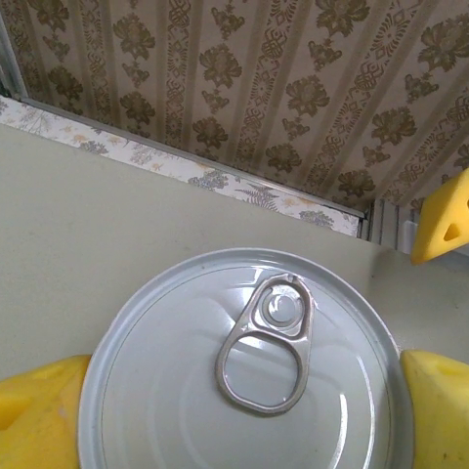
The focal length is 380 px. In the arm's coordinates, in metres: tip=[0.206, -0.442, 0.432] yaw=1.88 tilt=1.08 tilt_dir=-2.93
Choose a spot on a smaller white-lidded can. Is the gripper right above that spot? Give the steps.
Smaller white-lidded can: pixel (159, 407)
Where the gripper would land: (250, 374)
Gap right in the picture ≈ -0.022 m
Gap up in the picture ≈ -0.009 m
Picture right, in the arm's axes = (cos(yaw), sin(yaw)) = (cos(1.88), sin(1.88)) = (-0.304, 0.953)
Picture up, in the arm's axes = (-sin(yaw), cos(yaw)) = (-0.953, -0.304)
Move = gap right · picture right + gap up · picture up = -0.022 · (-0.304, 0.953) + (-0.009) · (-0.953, -0.304) = (0.015, -0.018) m
New position = tip + move = (0.206, -0.442) + (0.015, -0.018) = (0.221, -0.460) m
Length of the move = √(0.015² + (-0.018)²) = 0.023 m
Lined up (within 0.02 m)? 0.023 ≥ 0.02, so no
